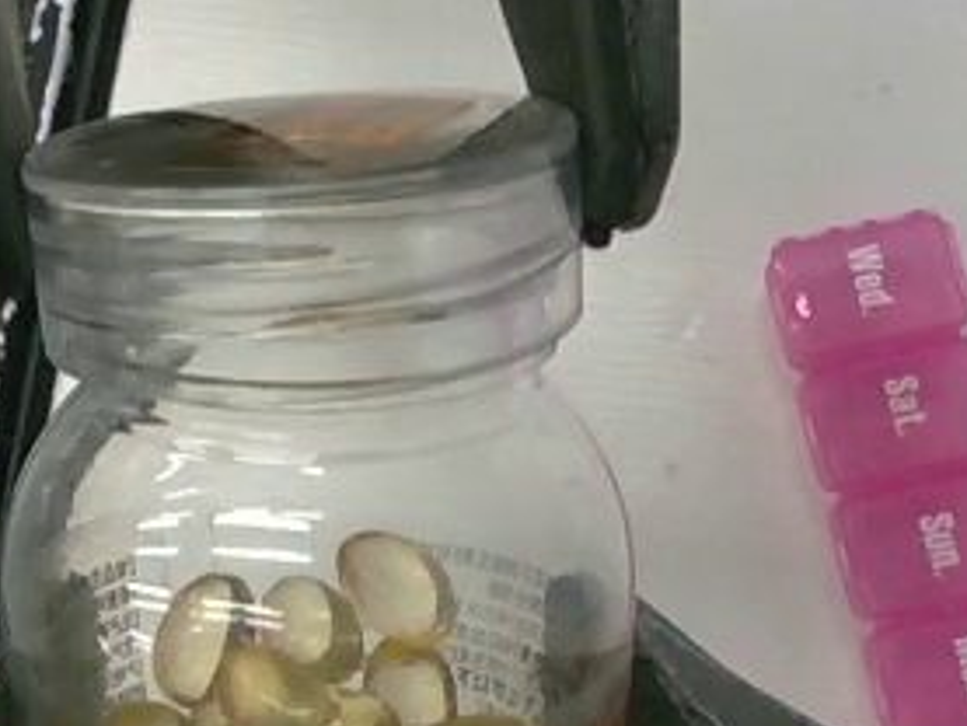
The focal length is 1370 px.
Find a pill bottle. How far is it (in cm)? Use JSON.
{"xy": [319, 556], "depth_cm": 9.2}
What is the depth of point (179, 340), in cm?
9.1
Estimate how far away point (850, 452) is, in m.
0.288
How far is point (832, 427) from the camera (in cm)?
29.0
